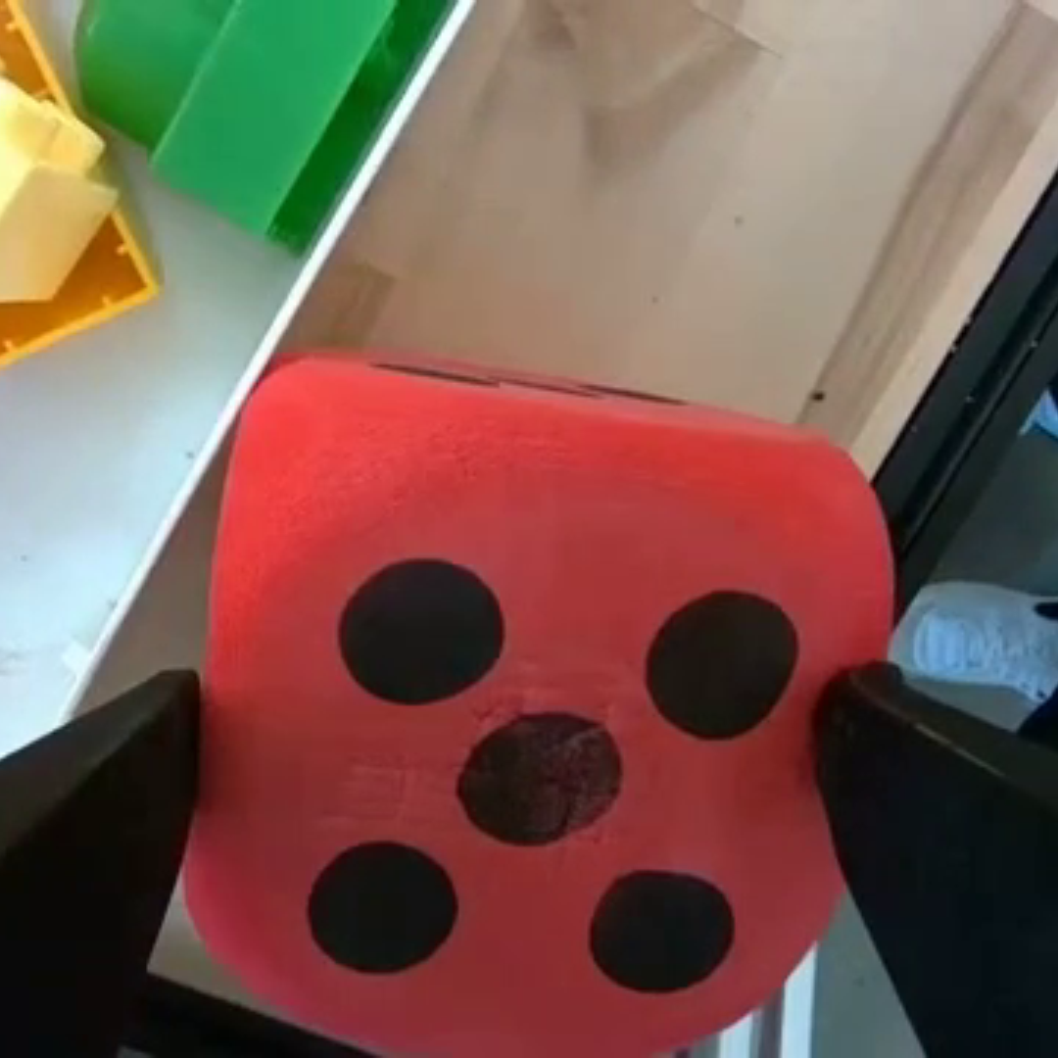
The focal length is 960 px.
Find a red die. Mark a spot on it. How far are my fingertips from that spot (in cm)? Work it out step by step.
Where the fingertips would meet: at (502, 703), depth ~ 11.0 cm
Red die: at (530, 706), depth ~ 10.0 cm
Ahead = object depth - fingertip depth = 10.0 - 11.0 = -1.0 cm
Right of the fingertips ~ 0.2 cm
Down from the fingertips ~ -0.1 cm
Straight-line distance = sqrt(ahead**2 + right**2 + down**2) = sqrt((-1.0)**2 + 0.2**2 + (-0.1)**2) = 1.0 cm
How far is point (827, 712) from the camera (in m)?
0.100
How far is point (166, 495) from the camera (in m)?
0.167
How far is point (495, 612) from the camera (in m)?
0.098
